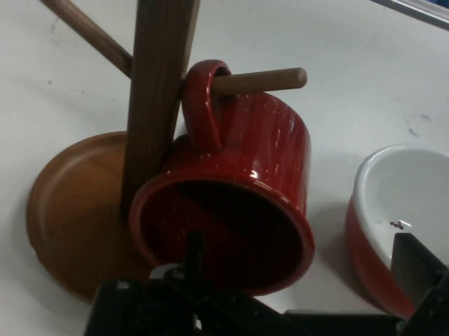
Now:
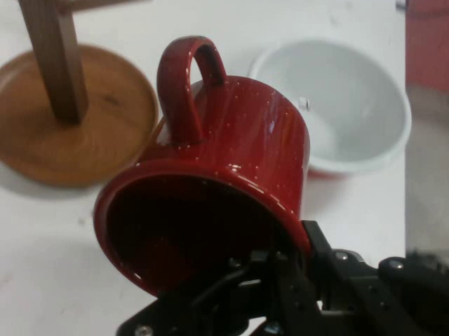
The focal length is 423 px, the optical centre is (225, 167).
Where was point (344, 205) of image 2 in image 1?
out of view
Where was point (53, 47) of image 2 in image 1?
[155, 137]
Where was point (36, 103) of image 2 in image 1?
[97, 198]
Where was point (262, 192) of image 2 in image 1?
moved
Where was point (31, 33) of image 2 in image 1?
[134, 118]
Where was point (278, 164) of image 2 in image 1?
moved
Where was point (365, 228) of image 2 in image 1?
out of view
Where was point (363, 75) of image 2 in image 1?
out of view
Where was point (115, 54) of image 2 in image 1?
hidden
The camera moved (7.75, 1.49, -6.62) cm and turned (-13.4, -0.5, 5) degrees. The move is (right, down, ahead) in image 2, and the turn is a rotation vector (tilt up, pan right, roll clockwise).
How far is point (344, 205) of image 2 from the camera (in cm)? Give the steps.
Same point in image 1: out of view, so can't triangulate
Estimated depth: about 41.7 cm
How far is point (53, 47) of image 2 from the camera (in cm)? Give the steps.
Same point in image 1: (155, 137)
Lens distortion: small
With the camera's turn undone = (155, 137) rotated by (13.4, 0.5, -5) degrees = (149, 41)
Disparity in x = 149 - 53 = 96 px
Pixels from centre = 149 - 225 = -76 px
Depth = (focal length * move right - pixels from centre * move ahead) / disparity = (423 * 7.75 - (-76) * (-6.62)) / 96 = (3278.25 - 503.12) / 96 = 2775.13 / 96 = 28.9 cm
